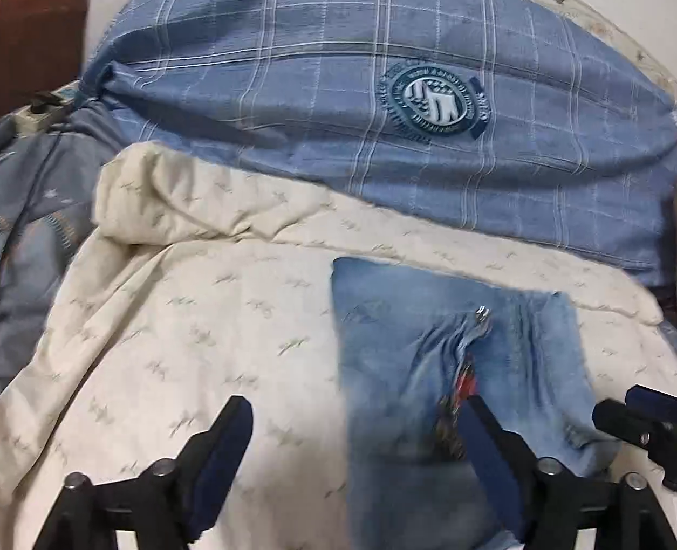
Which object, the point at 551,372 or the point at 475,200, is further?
the point at 475,200

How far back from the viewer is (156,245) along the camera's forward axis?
0.31m

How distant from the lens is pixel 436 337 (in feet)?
0.63

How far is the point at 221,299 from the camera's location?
0.912ft

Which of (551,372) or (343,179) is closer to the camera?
(551,372)

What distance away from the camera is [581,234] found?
411 millimetres

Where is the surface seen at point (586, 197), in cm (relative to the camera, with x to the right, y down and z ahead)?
(38.9, -13.7, 41.0)

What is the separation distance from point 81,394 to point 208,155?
32.1 centimetres

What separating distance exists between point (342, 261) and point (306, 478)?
16.2 centimetres

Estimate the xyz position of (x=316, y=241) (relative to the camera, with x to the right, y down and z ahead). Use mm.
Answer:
(-24, -37, 363)

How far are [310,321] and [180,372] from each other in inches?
4.41

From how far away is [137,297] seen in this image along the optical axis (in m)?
0.26

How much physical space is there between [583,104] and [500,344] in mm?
469

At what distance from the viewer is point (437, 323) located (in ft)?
0.66

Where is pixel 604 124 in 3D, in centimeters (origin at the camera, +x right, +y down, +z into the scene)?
(43.1, -26.8, 37.6)

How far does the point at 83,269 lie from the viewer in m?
0.24

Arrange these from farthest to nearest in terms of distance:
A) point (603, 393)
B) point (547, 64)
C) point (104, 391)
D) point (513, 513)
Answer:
point (547, 64), point (603, 393), point (104, 391), point (513, 513)

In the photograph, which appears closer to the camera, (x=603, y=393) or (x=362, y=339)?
(x=362, y=339)

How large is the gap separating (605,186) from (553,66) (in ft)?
0.70

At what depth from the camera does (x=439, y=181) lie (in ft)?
1.34

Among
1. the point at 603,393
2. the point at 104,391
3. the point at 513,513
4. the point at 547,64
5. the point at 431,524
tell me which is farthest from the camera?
the point at 547,64

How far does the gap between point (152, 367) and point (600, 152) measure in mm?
628

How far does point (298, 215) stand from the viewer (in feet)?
1.27
